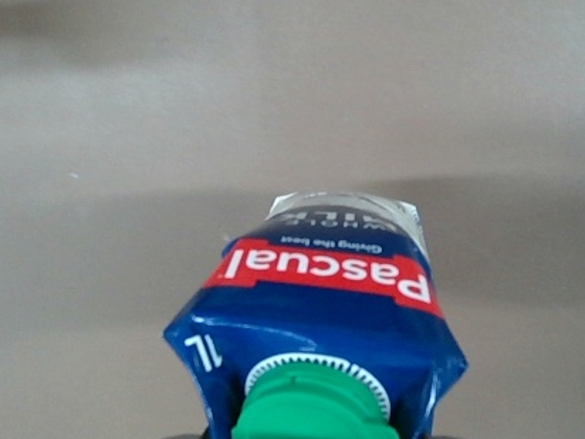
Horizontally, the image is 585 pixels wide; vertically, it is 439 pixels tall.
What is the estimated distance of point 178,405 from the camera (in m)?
0.463

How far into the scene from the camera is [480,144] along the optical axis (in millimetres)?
395

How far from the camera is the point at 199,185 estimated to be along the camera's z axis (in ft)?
1.392

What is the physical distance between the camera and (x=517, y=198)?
0.400 m

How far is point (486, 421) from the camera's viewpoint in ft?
1.437

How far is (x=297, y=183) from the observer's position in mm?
415

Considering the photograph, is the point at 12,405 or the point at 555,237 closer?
the point at 555,237

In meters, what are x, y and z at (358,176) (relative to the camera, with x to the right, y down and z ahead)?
(0.050, -0.032, 0.410)

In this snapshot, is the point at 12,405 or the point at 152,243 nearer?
the point at 152,243

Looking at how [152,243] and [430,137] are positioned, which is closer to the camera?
[430,137]

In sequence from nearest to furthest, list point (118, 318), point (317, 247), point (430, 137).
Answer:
point (317, 247)
point (430, 137)
point (118, 318)

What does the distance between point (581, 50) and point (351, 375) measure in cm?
36.3

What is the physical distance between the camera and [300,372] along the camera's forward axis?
0.353 ft

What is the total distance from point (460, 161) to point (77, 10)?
11.63 inches

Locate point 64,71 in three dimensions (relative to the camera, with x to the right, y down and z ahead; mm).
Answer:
(-163, -107, 418)

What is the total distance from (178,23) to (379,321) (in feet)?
1.136

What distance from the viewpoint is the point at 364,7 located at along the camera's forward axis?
0.386m

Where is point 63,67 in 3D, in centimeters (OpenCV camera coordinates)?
(-16.4, -11.0, 41.7)

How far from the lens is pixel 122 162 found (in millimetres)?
427

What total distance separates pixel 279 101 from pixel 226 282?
29.9 centimetres

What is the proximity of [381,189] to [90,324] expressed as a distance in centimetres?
25.5

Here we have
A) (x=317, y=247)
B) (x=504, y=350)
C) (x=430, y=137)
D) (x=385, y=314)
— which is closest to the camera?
(x=385, y=314)

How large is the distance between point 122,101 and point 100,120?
22 millimetres
